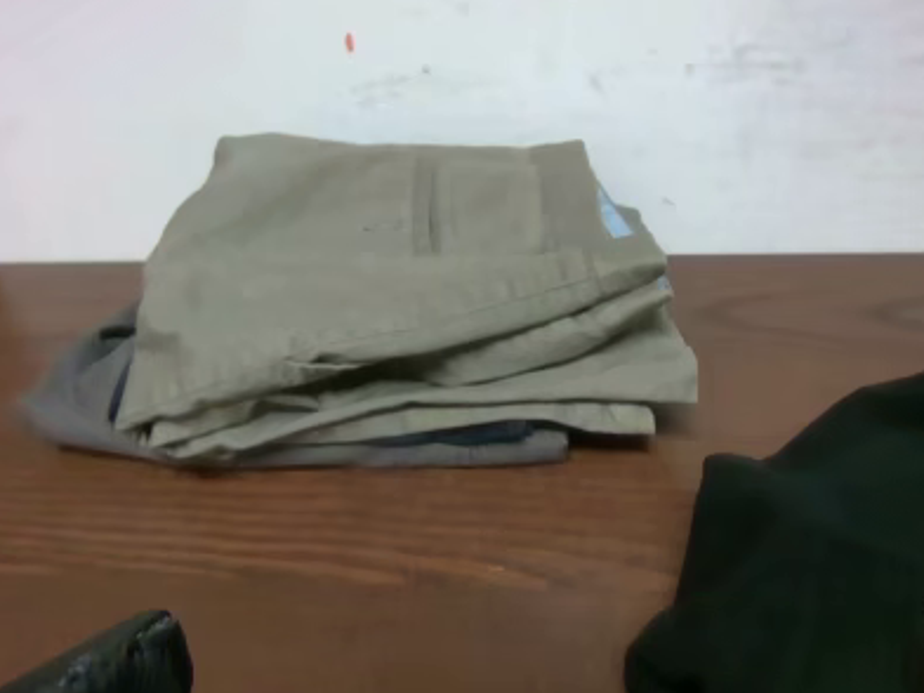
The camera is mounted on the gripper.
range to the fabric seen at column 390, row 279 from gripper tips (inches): 12
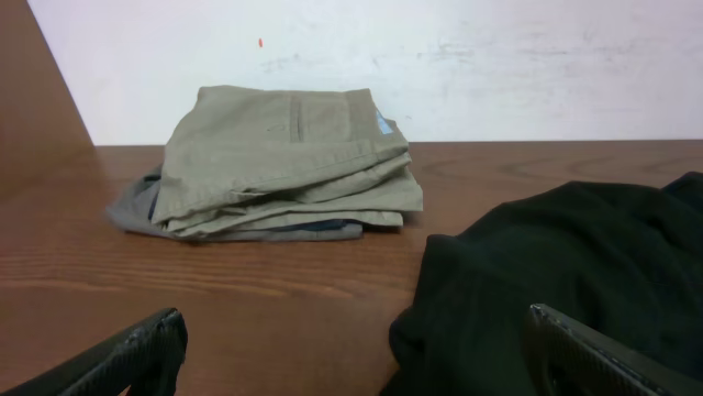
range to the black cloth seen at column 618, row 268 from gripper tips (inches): 11
